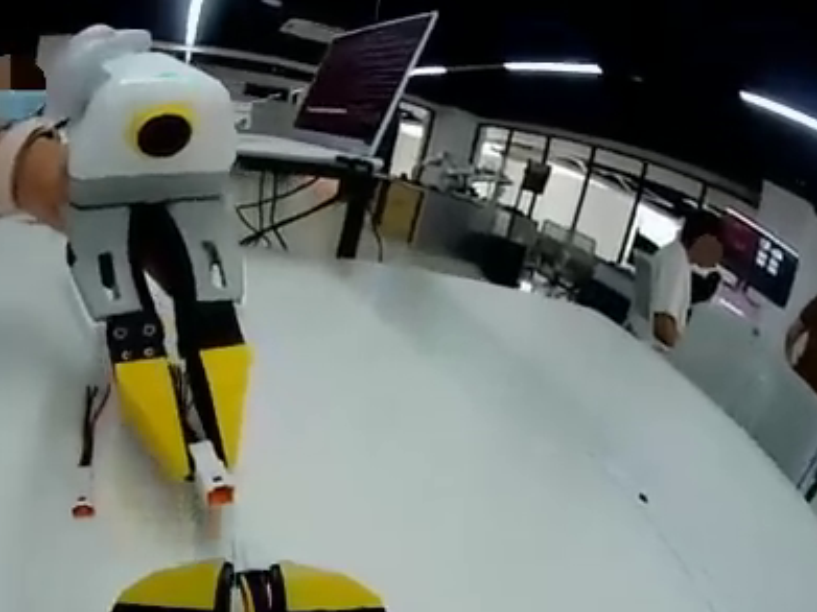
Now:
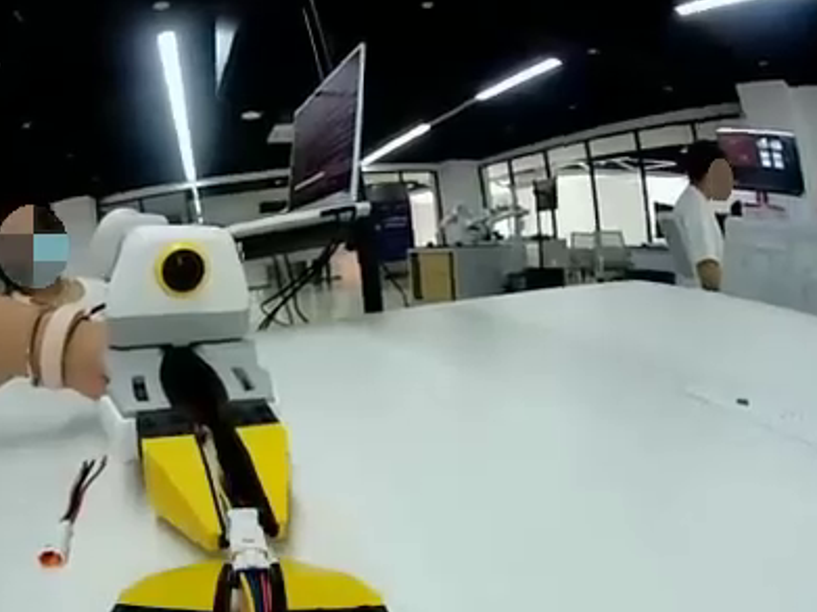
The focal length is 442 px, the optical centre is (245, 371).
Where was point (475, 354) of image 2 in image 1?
[437, 347]
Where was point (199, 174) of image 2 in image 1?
[198, 39]
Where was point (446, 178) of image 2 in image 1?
[442, 121]
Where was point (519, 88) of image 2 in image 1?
[550, 75]
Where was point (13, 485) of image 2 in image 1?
[12, 397]
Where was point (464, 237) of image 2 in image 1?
[441, 182]
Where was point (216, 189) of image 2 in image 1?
[210, 58]
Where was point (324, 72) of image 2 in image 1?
[381, 13]
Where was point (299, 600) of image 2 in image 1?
on the gripper
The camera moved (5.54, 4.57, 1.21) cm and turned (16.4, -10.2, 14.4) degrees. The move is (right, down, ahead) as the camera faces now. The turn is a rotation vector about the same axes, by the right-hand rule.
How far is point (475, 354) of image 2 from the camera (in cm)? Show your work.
In image 1: (437, 347)
Lens distortion: too large to triangulate
Depth by eye ≈ 34.7 cm
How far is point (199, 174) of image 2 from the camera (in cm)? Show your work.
In image 1: (198, 39)
Lens distortion: too large to triangulate
Depth by eye ≈ 509.7 cm
